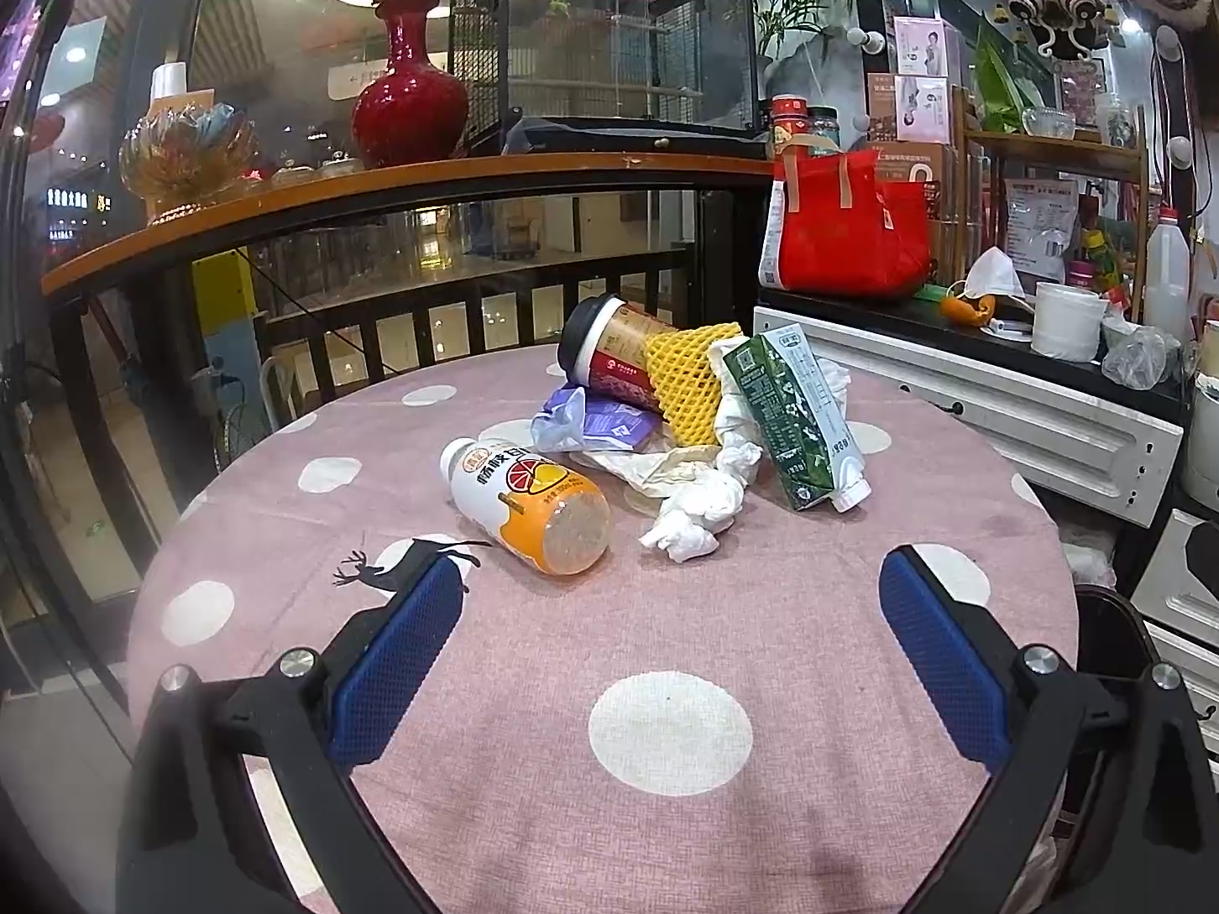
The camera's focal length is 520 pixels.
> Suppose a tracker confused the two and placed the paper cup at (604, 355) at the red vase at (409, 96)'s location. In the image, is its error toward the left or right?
left
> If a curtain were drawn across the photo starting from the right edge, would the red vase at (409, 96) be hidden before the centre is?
no
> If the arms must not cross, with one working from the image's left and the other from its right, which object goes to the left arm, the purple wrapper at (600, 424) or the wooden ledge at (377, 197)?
the wooden ledge
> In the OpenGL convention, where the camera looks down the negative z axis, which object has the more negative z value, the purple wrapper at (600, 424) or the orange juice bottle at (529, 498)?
the purple wrapper
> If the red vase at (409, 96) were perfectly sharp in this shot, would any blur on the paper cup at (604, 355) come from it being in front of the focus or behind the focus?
in front of the focus
